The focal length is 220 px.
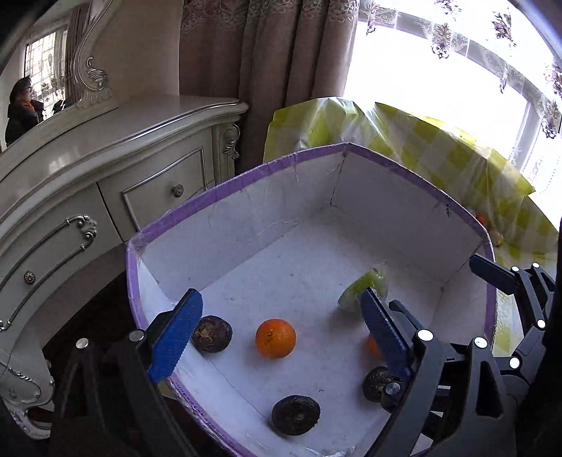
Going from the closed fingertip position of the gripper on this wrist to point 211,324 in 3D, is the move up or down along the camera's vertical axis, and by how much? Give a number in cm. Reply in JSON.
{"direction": "down", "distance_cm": 5.2}

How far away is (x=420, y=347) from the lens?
0.203 ft

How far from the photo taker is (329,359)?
0.193 metres

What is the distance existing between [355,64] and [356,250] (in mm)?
533

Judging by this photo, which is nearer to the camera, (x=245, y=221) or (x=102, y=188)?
(x=245, y=221)

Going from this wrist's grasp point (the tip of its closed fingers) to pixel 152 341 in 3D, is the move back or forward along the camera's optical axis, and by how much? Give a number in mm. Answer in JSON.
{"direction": "back", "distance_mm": 66}

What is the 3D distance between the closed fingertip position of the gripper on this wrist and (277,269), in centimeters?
13.6

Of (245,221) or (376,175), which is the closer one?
(245,221)

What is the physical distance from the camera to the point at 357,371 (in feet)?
0.602

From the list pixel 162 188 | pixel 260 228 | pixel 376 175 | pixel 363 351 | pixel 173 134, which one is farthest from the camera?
pixel 162 188

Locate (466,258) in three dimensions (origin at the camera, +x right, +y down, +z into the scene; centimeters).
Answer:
(25.6, 3.4, 21.9)

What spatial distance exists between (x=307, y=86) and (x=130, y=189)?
0.423m

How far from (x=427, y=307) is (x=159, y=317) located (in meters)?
0.308

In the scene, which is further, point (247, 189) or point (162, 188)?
point (162, 188)

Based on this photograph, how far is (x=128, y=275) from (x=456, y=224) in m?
0.354

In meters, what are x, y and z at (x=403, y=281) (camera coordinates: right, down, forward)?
(0.171, 0.067, 0.269)

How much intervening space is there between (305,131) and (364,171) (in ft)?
0.354

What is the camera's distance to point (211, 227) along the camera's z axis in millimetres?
195

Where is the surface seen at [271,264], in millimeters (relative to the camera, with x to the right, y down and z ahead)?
(-14, 39, 270)

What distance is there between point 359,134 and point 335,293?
255mm

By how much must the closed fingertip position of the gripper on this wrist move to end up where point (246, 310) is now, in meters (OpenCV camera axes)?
(-0.039, 0.049, 0.094)

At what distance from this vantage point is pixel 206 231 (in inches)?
7.56

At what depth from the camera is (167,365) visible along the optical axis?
0.215ft

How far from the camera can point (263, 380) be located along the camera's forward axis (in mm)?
173

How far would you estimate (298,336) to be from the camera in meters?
0.208

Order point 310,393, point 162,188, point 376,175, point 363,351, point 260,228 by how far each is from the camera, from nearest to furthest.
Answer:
point 310,393, point 363,351, point 260,228, point 376,175, point 162,188

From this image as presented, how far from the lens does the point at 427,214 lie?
256 mm
